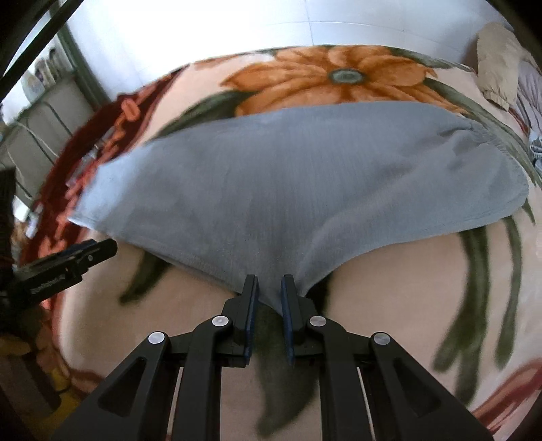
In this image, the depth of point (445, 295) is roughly 0.102 m.
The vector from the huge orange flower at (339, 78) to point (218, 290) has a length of 0.409 m.
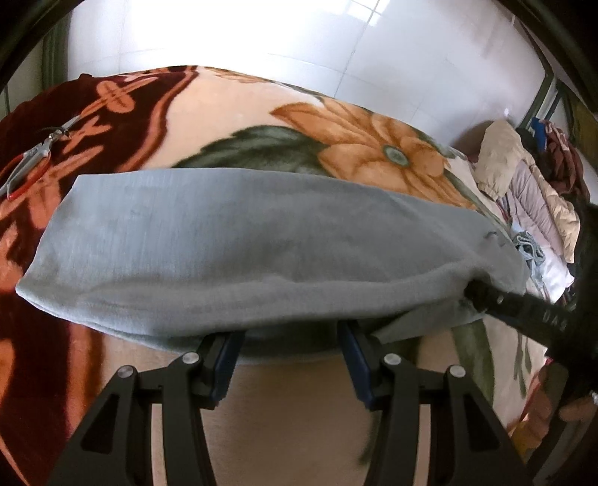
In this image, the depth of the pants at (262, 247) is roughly 0.155 m.
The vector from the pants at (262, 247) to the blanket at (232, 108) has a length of 0.287 m.
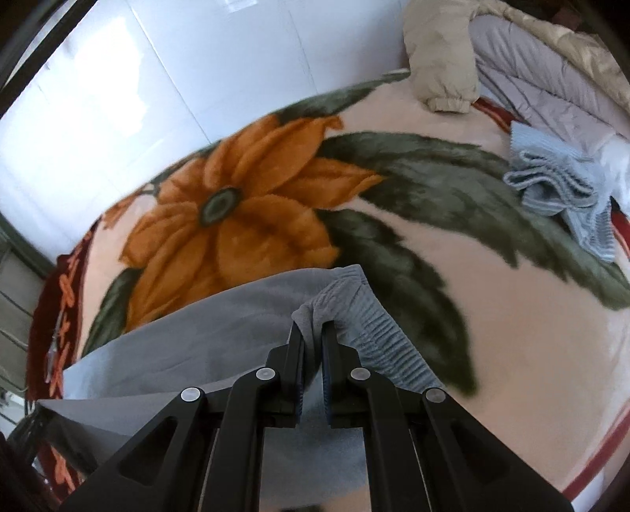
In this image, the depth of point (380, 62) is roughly 0.508 m.
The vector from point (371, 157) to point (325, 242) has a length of 0.168 m.
